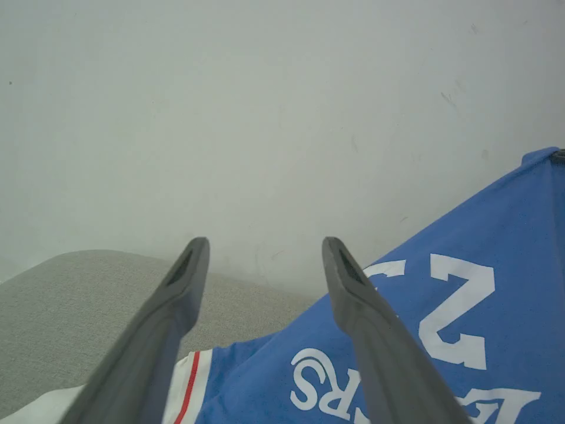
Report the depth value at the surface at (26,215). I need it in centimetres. About 58.7 cm
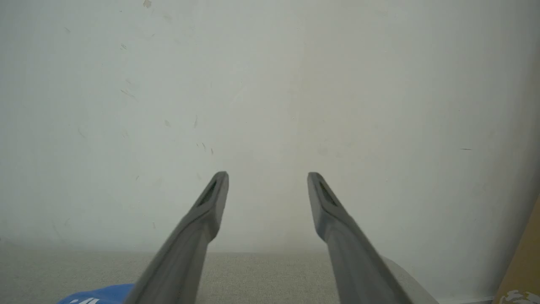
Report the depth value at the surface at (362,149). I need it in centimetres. About 48.3 cm
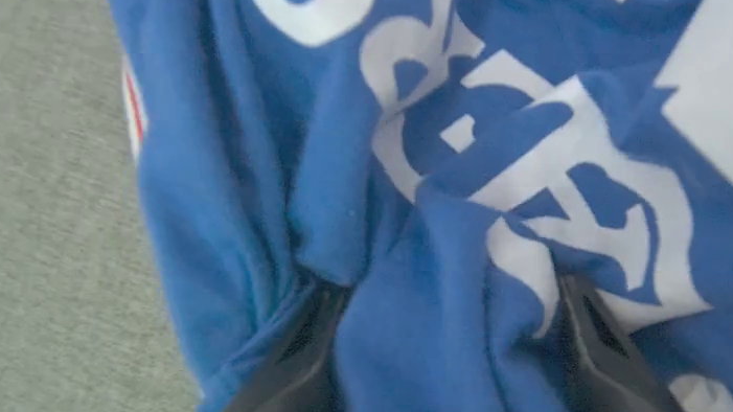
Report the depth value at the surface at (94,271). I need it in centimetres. About 15.2 cm
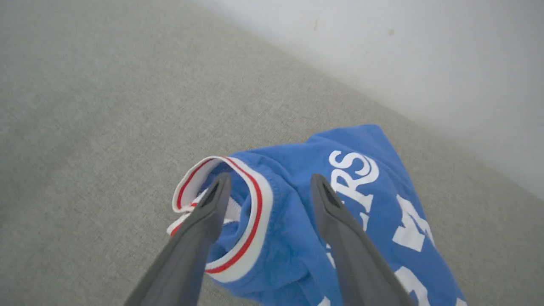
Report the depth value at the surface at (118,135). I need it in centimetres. About 21.2 cm
